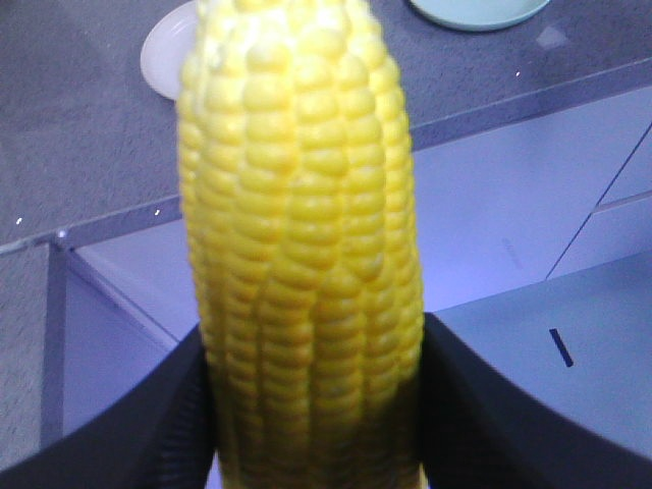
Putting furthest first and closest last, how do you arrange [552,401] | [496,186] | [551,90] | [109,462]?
1. [552,401]
2. [496,186]
3. [551,90]
4. [109,462]

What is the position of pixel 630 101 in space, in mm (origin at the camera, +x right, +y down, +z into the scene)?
(403, -165, 648)

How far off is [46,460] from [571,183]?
33.99 inches

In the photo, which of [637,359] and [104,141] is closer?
[104,141]

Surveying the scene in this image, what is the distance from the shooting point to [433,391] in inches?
3.80

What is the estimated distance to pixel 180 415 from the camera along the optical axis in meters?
0.079

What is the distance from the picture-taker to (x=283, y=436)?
0.321ft

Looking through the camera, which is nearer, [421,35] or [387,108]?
[387,108]

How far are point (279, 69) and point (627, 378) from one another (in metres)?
1.416

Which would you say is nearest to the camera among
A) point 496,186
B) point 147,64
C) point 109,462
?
point 109,462

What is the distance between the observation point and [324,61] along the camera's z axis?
79 millimetres

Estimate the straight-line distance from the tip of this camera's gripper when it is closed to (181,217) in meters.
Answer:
0.506

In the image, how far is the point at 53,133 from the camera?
0.624 metres

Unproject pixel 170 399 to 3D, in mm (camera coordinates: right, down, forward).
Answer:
(-23, 27, 80)

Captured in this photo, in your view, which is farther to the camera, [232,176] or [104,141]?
[104,141]

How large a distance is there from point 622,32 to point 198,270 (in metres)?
0.684

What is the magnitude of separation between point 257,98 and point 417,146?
538 millimetres

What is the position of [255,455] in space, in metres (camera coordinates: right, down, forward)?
(-0.012, 0.045, 0.101)

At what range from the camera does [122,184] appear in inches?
22.49

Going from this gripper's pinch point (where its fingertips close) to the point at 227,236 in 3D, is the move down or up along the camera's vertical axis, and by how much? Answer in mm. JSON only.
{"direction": "up", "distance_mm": 29}

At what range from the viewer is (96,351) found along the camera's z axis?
0.631 m

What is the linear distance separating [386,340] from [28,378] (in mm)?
490

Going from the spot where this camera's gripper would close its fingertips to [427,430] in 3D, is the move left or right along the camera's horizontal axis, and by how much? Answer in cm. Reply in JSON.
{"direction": "right", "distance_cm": 2.2}

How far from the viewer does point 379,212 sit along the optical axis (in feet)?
0.288

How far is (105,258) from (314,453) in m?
0.601

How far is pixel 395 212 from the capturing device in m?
0.091

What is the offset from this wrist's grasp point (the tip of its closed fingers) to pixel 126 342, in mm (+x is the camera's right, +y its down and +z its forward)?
(-280, 138, 626)
